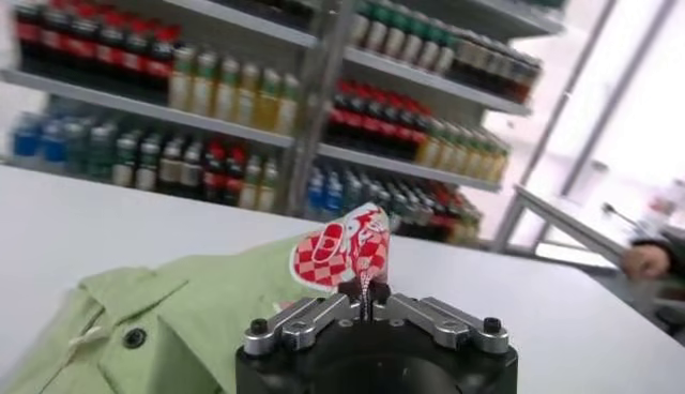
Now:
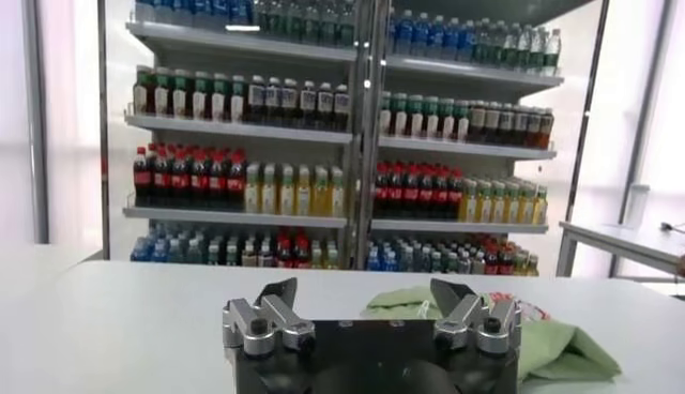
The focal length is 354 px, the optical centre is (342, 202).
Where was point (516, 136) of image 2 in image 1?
[499, 83]
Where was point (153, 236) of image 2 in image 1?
[45, 113]
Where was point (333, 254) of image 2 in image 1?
[271, 174]
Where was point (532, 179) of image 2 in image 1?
[499, 133]
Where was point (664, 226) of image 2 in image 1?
[605, 206]
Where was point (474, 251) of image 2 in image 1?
[423, 197]
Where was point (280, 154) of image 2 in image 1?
[225, 43]
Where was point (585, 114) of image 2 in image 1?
[576, 74]
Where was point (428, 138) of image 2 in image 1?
[404, 63]
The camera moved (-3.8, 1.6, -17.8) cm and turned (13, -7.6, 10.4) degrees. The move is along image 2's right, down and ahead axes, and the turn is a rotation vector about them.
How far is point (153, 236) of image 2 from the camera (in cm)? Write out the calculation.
Match in image 1: (45, 113)
Lens distortion: small
With the camera's turn undone = (45, 113) rotated by (-13, 7.6, -10.4) degrees = (118, 244)
Parallax in x = 118 - 153 = -35 px
Pixels from centre = 118 - 342 = -224 px
Depth = (focal length · move right - pixels from centre · move ahead) / parallax = (354 · (-3.8) - (-224) · (-17.8)) / (-35) = (-1345.2 - 3987.2) / (-35) = -5332.4 / (-35) = 152.4 cm
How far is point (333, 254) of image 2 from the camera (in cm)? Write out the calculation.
Match in image 1: (271, 174)
Lens distortion: small
With the camera's turn undone = (271, 174) rotated by (-13, 7.6, -10.4) degrees = (322, 263)
Parallax in x = 322 - 333 = -11 px
Pixels from centre = 322 - 342 = -20 px
Depth = (focal length · move right - pixels from centre · move ahead) / parallax = (354 · (-3.8) - (-20) · (-17.8)) / (-11) = (-1345.2 - 356) / (-11) = -1701.2 / (-11) = 154.7 cm
